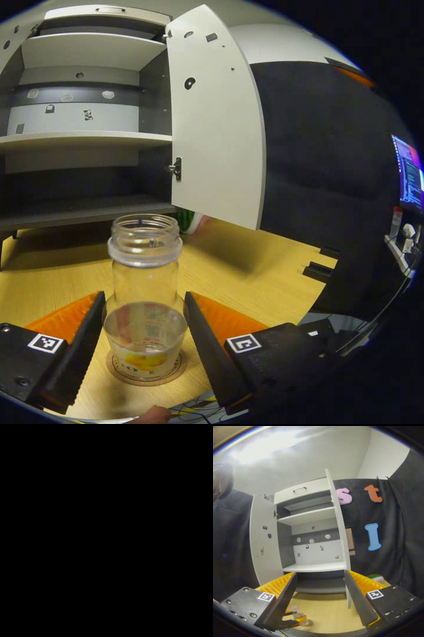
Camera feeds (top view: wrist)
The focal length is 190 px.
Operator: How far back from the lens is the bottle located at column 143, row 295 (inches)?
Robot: 3.7in
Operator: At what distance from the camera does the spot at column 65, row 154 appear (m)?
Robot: 0.423m
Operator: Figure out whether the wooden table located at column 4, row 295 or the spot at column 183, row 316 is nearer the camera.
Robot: the spot at column 183, row 316
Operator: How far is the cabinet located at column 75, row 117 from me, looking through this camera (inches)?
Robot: 16.8in
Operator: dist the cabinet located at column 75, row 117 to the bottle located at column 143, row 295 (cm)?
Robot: 65.9cm
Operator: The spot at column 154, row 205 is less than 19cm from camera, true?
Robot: no
